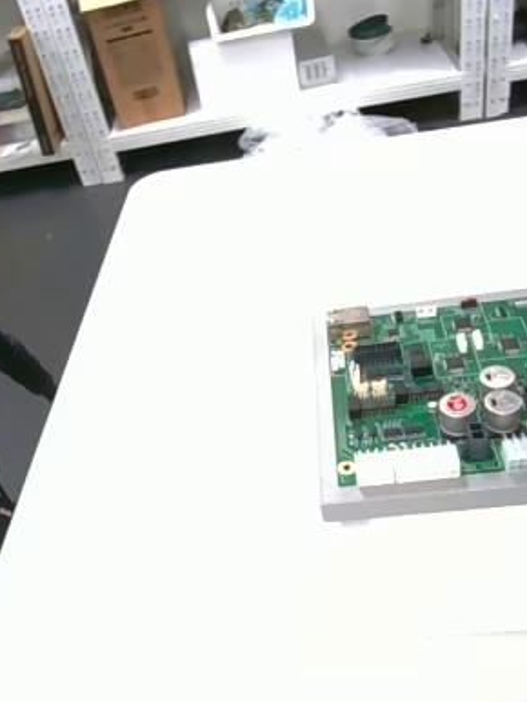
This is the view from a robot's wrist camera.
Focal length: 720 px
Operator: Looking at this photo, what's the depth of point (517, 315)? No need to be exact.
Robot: 44 cm or so.
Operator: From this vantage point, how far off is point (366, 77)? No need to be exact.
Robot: Somewhere near 259 cm.
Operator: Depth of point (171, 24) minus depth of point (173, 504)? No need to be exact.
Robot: Around 210 cm deeper.
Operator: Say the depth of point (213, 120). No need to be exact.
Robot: That's 254 cm.
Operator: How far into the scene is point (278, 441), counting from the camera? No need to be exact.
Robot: I'd estimate 60 cm.
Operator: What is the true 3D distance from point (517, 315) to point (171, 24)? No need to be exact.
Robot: Roughly 255 cm in a straight line.
